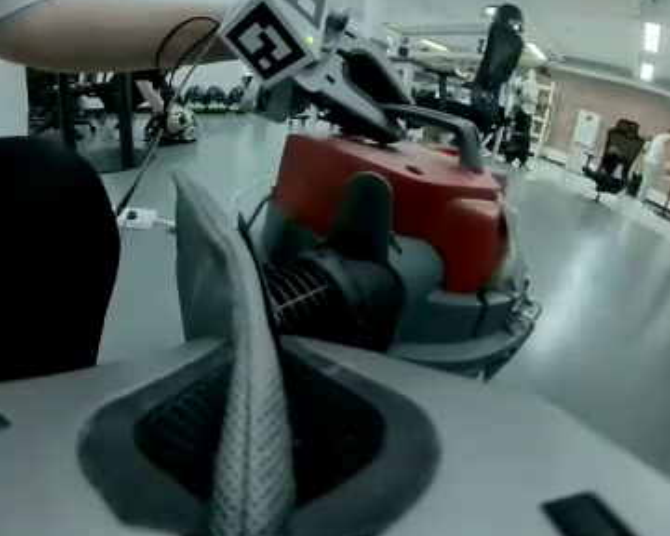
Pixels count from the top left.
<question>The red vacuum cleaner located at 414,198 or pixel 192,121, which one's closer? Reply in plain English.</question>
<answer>In this photo, of pixel 192,121 and the red vacuum cleaner located at 414,198, the one closer to the camera is the red vacuum cleaner located at 414,198.</answer>
